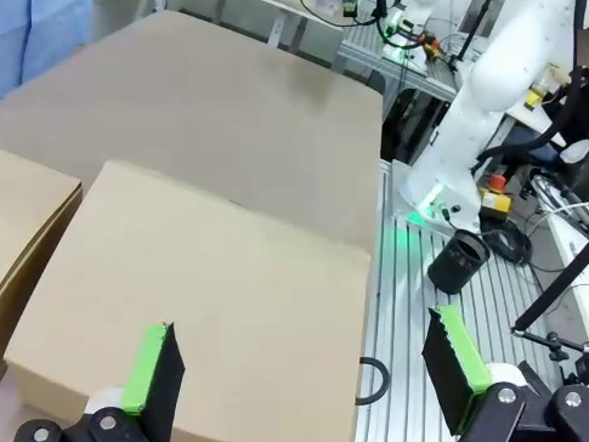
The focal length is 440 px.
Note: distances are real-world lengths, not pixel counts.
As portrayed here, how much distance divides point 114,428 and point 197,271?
27.5 cm

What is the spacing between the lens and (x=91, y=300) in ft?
0.980

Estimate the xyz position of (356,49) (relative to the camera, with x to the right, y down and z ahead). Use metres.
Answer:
(0.280, -0.764, 1.852)

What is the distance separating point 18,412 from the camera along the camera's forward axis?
0.927 feet

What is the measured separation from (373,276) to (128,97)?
514 mm

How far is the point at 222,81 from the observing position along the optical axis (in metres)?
0.796

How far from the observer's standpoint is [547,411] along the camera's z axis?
0.285ft

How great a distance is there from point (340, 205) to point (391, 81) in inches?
59.57

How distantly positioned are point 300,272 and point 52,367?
0.740 feet

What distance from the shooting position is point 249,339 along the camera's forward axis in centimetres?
32.7

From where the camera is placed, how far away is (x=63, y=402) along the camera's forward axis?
0.264 metres

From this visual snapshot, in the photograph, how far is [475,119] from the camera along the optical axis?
0.816 m

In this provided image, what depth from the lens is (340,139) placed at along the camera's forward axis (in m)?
0.789

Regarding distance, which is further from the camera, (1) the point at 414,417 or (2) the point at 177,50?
(2) the point at 177,50

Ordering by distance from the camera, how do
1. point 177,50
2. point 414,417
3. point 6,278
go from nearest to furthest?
point 6,278, point 414,417, point 177,50

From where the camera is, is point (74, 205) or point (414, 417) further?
point (414, 417)

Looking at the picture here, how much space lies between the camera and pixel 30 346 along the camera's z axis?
251mm

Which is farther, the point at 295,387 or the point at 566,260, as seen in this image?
the point at 566,260

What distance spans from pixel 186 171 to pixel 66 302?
0.311 m

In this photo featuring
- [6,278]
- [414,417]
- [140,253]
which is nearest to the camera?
[6,278]

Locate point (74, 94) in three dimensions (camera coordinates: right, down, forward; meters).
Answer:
(-0.342, -0.198, 0.609)

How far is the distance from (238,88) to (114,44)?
26.9cm

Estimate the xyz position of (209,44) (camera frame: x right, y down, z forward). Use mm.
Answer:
(-186, -390, 906)
